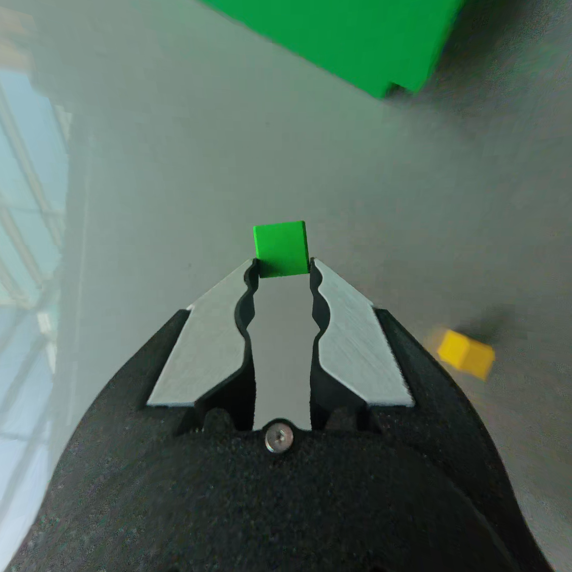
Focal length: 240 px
Q1. Which is more close to camera, the spot at pixel (202, 193) or the small green cube at (281, 247)? Reply in plain English.
A1. The small green cube at (281, 247) is closer.

Q2. In this picture, how far from the camera is the spot at pixel (426, 0)? A rough figure will do. Reply in plain English.
A2. Depth: 12 centimetres.

Q3. How far from the camera would you say the yellow cube at (466, 353) is? A rough figure will do. Reply in plain English.
A3. I'd estimate 20 centimetres.

